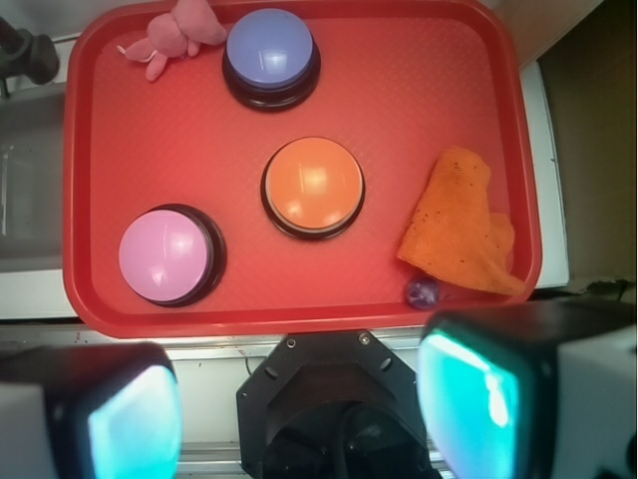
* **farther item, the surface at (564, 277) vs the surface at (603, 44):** the surface at (564, 277)
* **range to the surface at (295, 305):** 27.9 cm
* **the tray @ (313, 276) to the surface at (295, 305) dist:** 2.9 cm
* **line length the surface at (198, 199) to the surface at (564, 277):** 34.0 cm
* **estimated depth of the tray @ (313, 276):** 28.1 cm
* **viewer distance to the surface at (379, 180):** 28.7 cm
